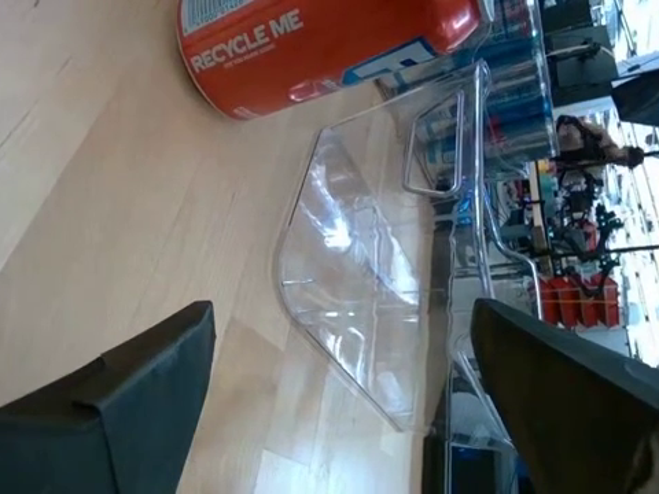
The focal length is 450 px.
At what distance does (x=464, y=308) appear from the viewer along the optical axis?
0.48 m

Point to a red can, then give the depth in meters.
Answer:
(324,43), 0.165 meters

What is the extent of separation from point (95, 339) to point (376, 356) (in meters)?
0.23

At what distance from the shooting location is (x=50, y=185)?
0.13m

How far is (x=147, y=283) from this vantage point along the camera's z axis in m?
0.16

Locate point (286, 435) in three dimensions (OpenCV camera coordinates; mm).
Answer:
(-23, 97, 228)

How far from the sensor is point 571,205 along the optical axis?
11.238 ft

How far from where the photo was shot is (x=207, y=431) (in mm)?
181

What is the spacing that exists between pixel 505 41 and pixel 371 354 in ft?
0.92

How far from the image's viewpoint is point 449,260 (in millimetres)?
512

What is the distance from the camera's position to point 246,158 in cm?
22.7

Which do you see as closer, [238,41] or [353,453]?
[238,41]

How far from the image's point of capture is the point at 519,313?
0.10 meters

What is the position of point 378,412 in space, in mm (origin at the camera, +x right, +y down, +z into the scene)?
(35, 121, 331)

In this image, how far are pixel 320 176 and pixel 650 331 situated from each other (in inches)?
177.52

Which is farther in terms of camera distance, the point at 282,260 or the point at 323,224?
the point at 323,224

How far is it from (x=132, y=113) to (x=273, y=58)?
0.06m

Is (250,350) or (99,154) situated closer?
(99,154)
